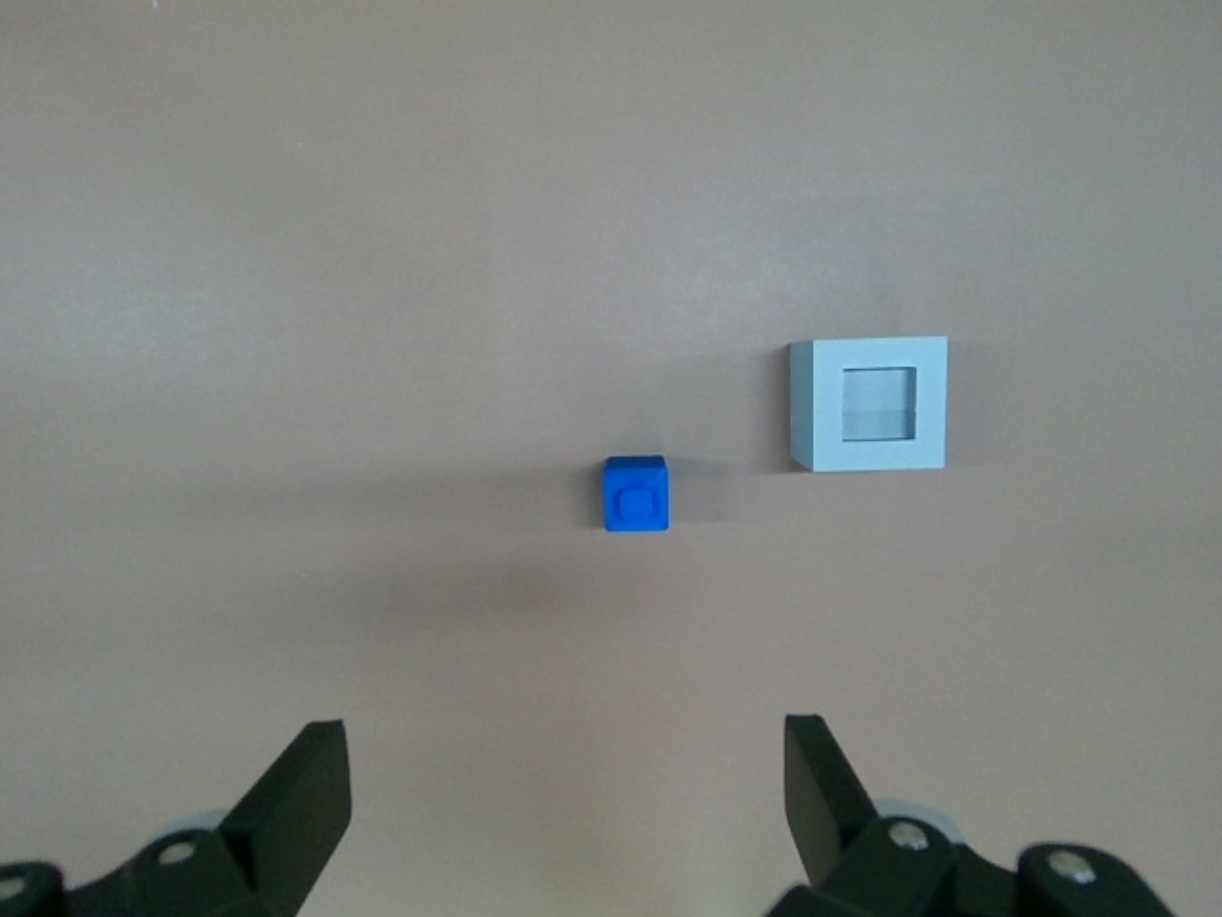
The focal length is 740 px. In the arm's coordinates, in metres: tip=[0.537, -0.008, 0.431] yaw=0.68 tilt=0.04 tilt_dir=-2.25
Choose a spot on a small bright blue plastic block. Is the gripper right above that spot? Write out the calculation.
Small bright blue plastic block: at (634, 482)
Where the gripper would land: (629, 455)
Offset right in the picture ≈ 0.004 m
Offset up in the picture ≈ -0.014 m
Picture right, in the arm's axes = (cos(yaw), sin(yaw)) = (cos(0.68), sin(0.68)) = (0.778, 0.629)
Picture up, in the arm's axes = (-sin(yaw), cos(yaw)) = (-0.629, 0.778)
Move = offset right × picture right + offset up × picture up = 0.004 × (0.778, 0.629) + (-0.014) × (-0.629, 0.778) = (0.012, -0.008) m
Target = tip + move = (0.537, -0.008) + (0.012, -0.008) = (0.549, -0.016) m
Length of the move = √(0.012² + (-0.008)²) = 0.014 m
Lined up (within 0.02 m)? 0.014 < 0.02, so yes
